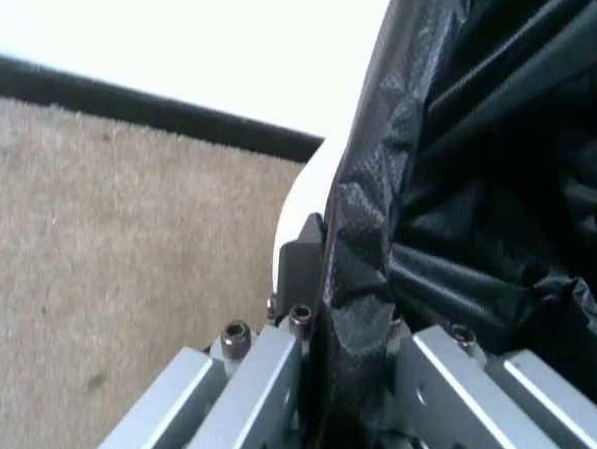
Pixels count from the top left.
- distance from camera to the spot at pixel (x=8, y=128) (cm): 45.5
- camera depth of the spot at pixel (x=302, y=256) (cm): 11.9
- the spot at pixel (x=245, y=138) camera distance (cm): 58.2
- depth reading for the spot at pixel (x=248, y=287) (cm): 49.4
- distance from camera to the spot at pixel (x=293, y=112) (cm): 56.5
- measured depth of the spot at pixel (x=167, y=111) (cm): 52.6
- the spot at pixel (x=146, y=10)–the spot at pixel (x=8, y=128) distance (cm): 23.4
- distance camera to the spot at pixel (x=146, y=10) (cm): 42.4
